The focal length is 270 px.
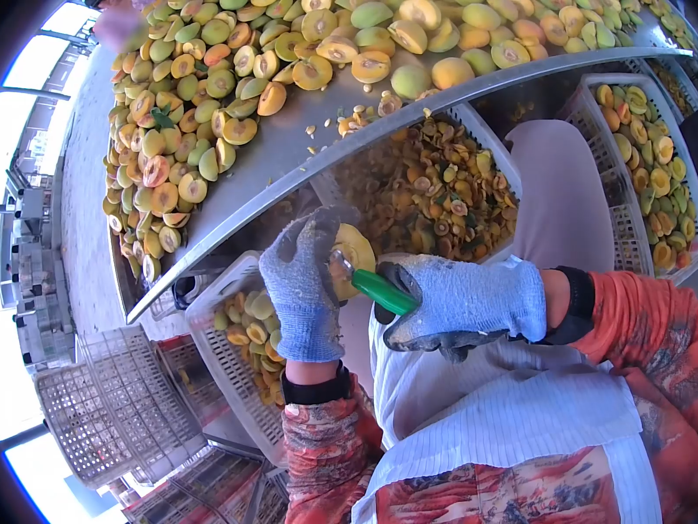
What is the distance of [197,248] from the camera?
1.353 ft

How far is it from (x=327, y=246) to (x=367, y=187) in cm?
43.4

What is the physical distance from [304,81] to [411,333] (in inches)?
15.89

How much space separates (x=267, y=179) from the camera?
1.379 feet

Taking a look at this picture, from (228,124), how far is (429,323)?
1.487ft

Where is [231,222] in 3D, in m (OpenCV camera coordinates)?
(-0.183, -0.062, 0.385)

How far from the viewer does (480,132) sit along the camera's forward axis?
0.430m

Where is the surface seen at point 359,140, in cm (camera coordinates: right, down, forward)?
(1.1, -15.2, 31.3)

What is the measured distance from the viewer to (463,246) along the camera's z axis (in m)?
0.484

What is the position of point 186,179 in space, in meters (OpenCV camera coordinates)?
(-0.317, -0.159, 0.430)

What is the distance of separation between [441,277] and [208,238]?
1.247 feet

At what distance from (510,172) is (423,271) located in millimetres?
388

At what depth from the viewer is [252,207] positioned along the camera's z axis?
37.0 centimetres

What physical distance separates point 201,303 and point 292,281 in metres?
0.617

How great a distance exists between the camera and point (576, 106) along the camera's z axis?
1.287 ft

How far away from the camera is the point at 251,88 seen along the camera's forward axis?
37.8 cm

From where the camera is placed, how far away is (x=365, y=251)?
235 millimetres

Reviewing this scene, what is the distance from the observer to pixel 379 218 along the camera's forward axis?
1.840 feet
